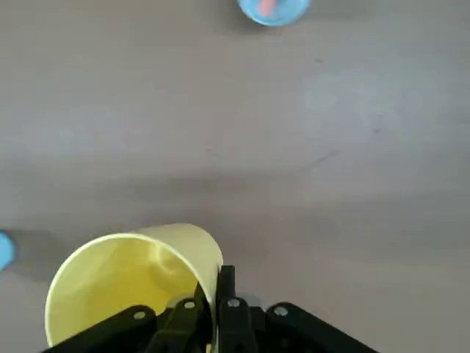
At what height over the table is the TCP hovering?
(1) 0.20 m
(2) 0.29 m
(1)
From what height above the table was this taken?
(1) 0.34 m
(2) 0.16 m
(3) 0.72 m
(1)
